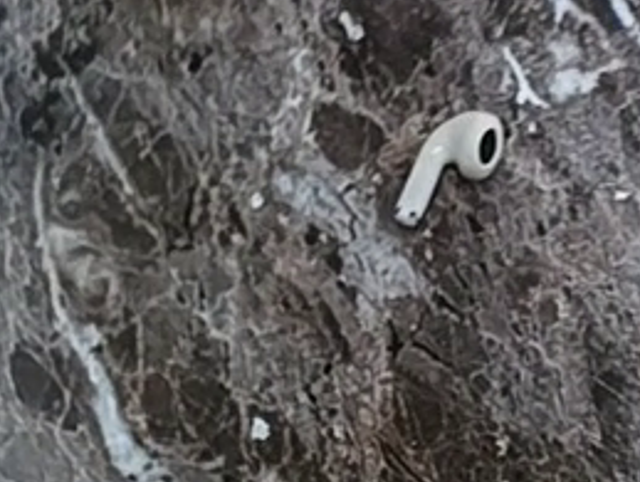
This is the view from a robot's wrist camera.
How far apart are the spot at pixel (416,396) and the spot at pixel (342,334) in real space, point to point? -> 2.1 cm
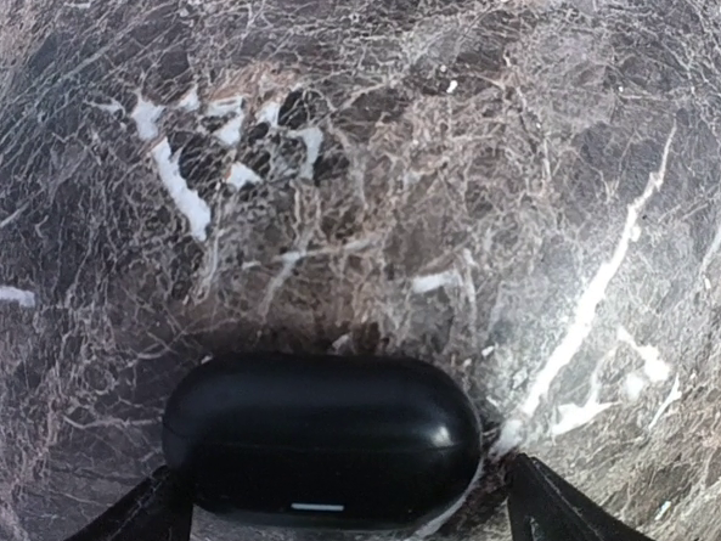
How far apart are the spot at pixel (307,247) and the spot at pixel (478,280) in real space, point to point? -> 3.9 cm
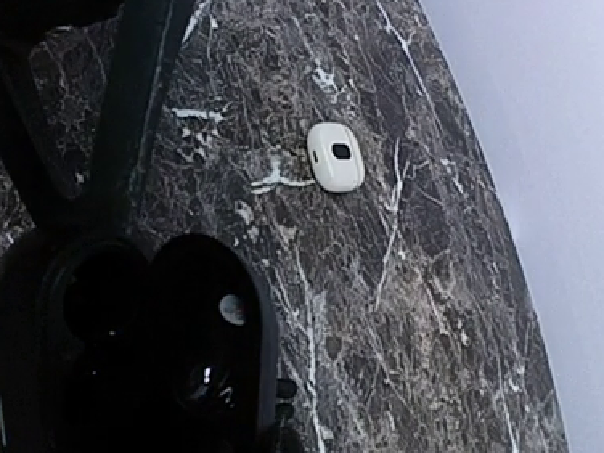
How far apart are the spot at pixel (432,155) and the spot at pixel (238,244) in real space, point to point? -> 27.0 cm
